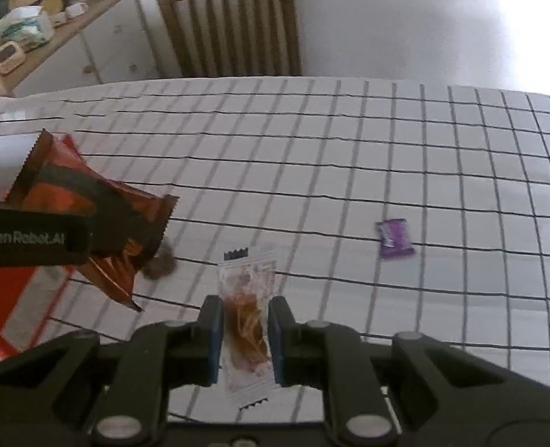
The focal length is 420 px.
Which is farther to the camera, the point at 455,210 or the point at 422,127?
the point at 422,127

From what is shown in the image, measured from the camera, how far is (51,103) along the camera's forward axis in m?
0.640

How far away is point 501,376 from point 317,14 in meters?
1.168

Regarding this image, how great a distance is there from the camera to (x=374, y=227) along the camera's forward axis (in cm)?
37.1

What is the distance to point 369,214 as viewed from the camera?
38.2 cm

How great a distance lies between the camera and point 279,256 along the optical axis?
0.365 metres

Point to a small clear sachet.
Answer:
[247,325]

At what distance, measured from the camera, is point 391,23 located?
1.034 metres

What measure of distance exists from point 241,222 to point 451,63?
977 mm

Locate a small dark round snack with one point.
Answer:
(161, 266)

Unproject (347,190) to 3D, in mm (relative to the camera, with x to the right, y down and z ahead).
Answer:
(70, -31, 406)

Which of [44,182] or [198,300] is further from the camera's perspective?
[198,300]

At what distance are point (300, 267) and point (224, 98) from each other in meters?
0.300

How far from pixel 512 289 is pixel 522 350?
5.5cm

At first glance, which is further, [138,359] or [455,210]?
[455,210]

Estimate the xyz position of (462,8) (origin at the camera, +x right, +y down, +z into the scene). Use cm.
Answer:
(51.1, -56.2, 94.5)

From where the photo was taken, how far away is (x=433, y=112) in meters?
0.471

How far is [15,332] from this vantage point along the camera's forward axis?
0.303 m

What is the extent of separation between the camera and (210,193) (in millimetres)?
432
